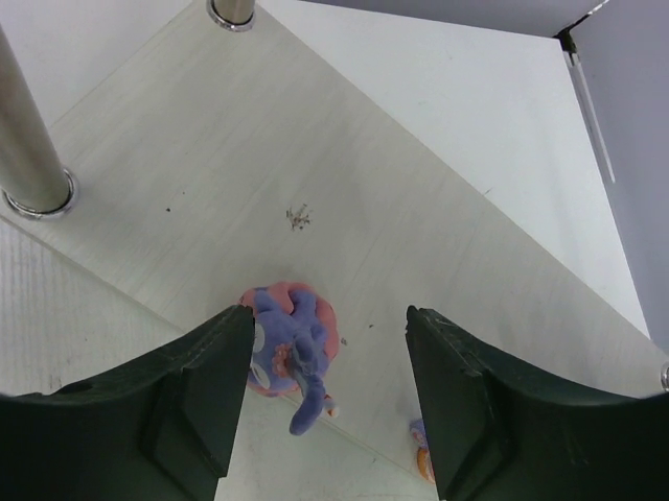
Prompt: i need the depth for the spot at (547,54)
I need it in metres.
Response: 0.498

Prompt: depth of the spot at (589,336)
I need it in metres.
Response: 0.326

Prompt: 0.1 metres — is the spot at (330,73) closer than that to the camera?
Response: No

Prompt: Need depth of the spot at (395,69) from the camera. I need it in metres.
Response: 0.391

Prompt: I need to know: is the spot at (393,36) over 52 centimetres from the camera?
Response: No

